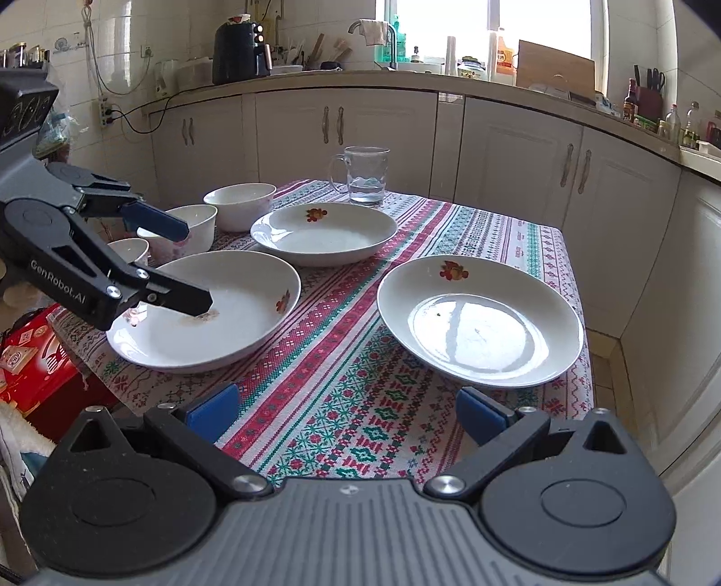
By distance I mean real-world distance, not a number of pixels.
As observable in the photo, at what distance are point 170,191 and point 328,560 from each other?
2076mm

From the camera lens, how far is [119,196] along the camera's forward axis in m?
0.194

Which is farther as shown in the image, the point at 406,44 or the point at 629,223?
the point at 406,44

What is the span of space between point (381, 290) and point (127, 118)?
6.241 feet

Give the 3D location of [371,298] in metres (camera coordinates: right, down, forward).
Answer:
(0.021, -0.011, 0.327)

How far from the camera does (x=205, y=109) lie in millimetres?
1268

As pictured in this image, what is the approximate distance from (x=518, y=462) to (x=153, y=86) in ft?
7.119

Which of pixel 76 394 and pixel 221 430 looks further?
pixel 76 394

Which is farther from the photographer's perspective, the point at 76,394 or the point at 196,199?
the point at 196,199

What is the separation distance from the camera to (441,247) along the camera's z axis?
430 millimetres

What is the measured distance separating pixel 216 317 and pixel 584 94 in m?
1.521

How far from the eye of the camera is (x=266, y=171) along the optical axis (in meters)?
1.325

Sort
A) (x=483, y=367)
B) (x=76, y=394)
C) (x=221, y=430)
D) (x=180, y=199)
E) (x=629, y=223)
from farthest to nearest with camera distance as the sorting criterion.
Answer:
(x=180, y=199) → (x=629, y=223) → (x=76, y=394) → (x=483, y=367) → (x=221, y=430)

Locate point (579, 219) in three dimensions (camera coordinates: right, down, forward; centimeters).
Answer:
(73.2, -28.7, 85.8)

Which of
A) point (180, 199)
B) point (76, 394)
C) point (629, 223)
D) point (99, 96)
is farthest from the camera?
point (180, 199)

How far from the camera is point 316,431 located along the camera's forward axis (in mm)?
202

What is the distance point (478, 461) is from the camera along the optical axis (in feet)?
0.210

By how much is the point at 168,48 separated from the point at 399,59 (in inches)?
53.02

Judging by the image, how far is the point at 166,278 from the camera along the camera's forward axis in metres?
0.160

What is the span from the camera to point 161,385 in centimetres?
22.5

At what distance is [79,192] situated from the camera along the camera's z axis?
16.5 cm

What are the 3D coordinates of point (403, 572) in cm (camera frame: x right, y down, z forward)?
(0.8, 3.7, 3.6)

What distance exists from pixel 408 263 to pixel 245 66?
1.392 m
